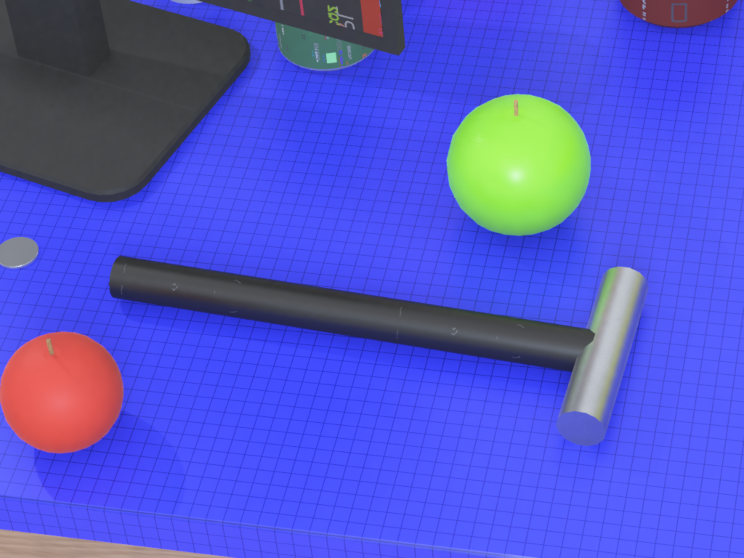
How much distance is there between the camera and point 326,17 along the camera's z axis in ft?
4.219

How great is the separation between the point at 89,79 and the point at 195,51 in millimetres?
70

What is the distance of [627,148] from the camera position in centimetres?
137.0

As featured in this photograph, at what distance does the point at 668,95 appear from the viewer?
4.599 feet

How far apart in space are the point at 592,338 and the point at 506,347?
47 mm

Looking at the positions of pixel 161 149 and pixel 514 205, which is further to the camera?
pixel 161 149

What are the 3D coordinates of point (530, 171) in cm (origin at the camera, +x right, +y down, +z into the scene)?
(8.9, -6.0, 127.0)

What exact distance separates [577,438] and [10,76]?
470 mm

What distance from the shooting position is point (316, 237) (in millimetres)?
1336

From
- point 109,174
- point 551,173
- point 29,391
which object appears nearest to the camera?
point 29,391

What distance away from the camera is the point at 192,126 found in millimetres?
1409

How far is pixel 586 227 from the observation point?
132.5 cm

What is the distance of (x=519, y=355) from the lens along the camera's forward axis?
1236 mm

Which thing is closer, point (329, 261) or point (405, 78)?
point (329, 261)

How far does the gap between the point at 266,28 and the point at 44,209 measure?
20.7cm

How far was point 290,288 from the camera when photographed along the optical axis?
1272 mm

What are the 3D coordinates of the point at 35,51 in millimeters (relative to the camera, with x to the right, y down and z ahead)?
(-214, -145, 1452)

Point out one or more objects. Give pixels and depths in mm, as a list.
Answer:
- hammer (422,326): 1247 mm
